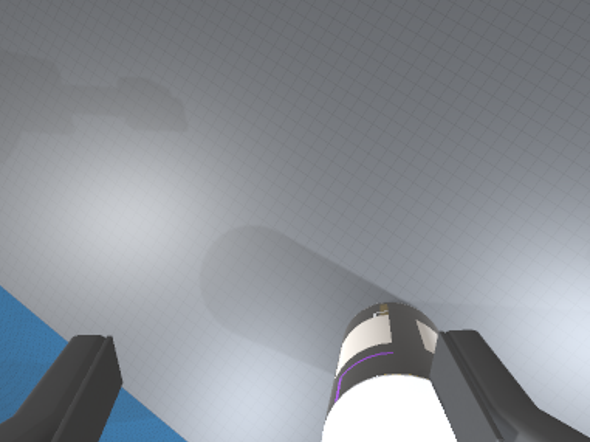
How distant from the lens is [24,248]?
33.3 centimetres

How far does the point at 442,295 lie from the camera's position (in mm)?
274

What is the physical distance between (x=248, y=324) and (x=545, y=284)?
19.6 cm

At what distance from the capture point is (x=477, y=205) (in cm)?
26.7

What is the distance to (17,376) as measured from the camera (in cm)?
120.5

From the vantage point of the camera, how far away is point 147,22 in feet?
0.985

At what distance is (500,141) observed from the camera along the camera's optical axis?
0.262 meters

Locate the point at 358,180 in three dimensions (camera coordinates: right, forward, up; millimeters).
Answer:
(42, 279, 27)

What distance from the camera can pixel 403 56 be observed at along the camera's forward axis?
0.883 feet

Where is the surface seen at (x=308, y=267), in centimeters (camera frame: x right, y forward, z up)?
(1.0, 28.9, -3.3)

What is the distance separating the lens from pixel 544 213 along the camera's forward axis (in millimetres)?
260

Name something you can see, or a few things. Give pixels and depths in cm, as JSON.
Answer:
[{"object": "can", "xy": [394, 424], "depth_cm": 16.2}]
